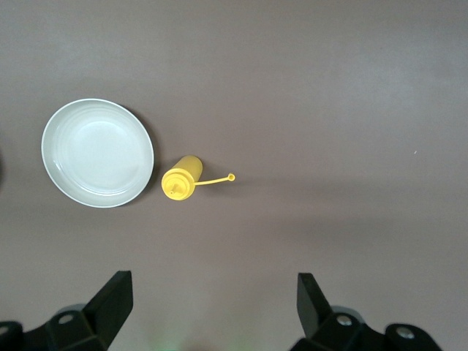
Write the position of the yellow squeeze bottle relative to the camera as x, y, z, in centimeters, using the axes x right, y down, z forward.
-7.8, 0.8, 39.2

